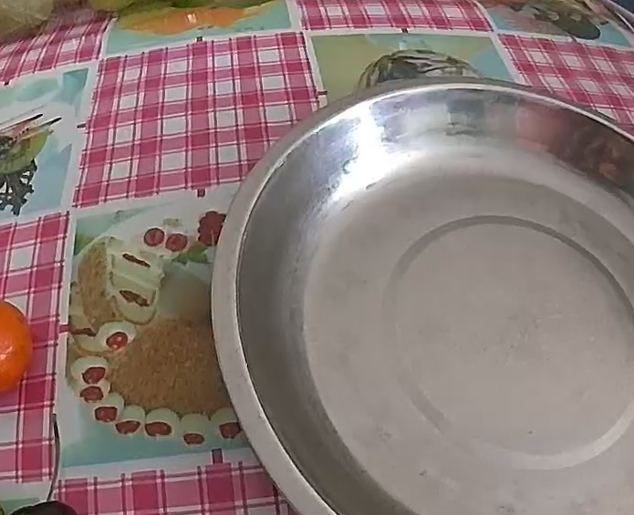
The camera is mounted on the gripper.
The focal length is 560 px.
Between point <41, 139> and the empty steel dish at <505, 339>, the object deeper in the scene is point <41, 139>.
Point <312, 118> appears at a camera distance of 9 inches.
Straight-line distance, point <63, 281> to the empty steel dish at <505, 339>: 7 inches.
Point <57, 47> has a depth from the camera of 12 inches.
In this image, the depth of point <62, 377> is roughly 8 inches.
